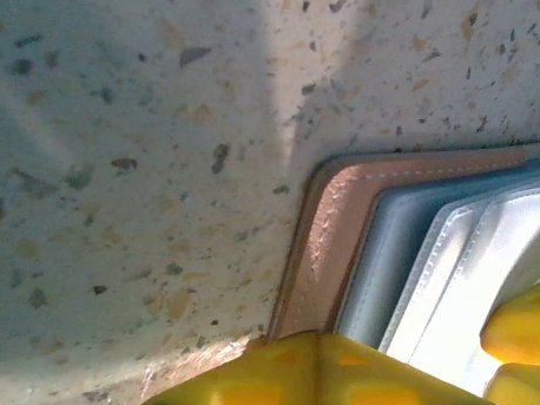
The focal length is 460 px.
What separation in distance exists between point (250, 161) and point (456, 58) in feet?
0.135

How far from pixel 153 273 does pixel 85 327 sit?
0.037ft

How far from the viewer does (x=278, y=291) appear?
0.083 metres

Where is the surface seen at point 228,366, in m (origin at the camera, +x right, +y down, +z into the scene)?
(-0.007, 0.027, 0.077)

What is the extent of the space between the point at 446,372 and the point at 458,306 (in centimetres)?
3.6

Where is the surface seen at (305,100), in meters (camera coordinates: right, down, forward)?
(0.005, -0.014, 0.063)

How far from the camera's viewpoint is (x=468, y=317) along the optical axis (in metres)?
0.115

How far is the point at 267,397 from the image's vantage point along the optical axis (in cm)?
7.1

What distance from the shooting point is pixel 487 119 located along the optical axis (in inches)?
3.56

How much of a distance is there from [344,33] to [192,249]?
0.037 meters

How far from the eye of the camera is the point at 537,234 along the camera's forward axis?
0.350 feet

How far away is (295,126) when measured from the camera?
65mm

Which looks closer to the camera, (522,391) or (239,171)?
(239,171)

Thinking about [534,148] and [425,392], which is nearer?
[425,392]

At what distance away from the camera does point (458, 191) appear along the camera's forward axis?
0.084 m

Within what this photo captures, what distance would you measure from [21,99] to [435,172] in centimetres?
6.6

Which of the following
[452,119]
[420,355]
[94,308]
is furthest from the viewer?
[420,355]

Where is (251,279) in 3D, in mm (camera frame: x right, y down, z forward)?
(-3, 13, 77)

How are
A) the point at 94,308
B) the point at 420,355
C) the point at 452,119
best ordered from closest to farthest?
the point at 94,308 → the point at 452,119 → the point at 420,355

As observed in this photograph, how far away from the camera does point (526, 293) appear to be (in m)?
0.128

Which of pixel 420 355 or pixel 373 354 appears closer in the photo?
pixel 373 354

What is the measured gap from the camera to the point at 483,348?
13.1 centimetres

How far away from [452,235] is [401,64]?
3.4 cm
